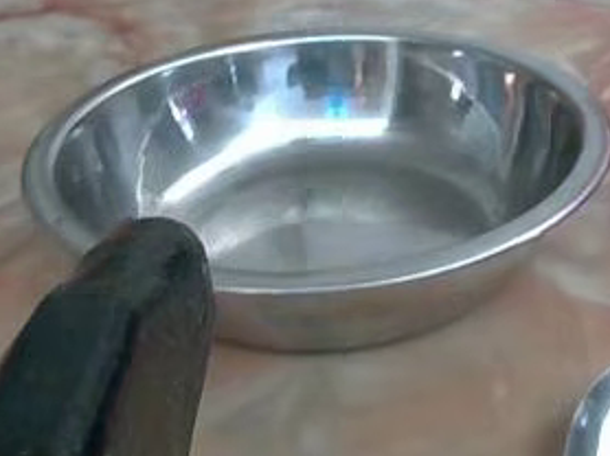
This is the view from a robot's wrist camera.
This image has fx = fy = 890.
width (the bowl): 0.156m
